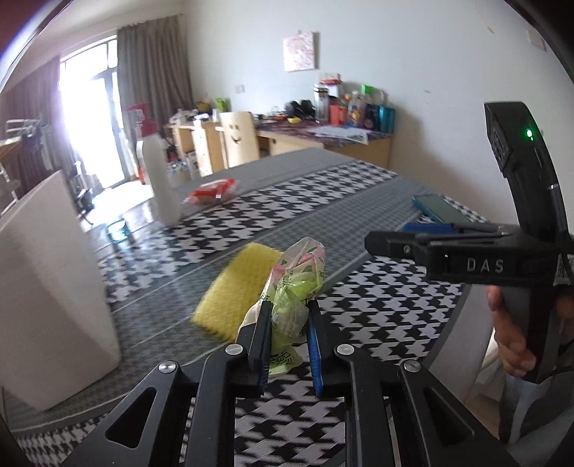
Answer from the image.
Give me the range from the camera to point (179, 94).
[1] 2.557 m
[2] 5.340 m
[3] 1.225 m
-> [1] 2.557 m
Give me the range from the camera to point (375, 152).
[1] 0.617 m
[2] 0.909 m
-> [2] 0.909 m
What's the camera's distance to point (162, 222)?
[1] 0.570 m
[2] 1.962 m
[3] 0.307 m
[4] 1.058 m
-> [3] 0.307 m
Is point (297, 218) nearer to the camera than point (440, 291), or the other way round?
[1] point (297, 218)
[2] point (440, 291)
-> [2] point (440, 291)
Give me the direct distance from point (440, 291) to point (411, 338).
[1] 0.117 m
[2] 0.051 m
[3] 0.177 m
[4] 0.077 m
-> [4] 0.077 m
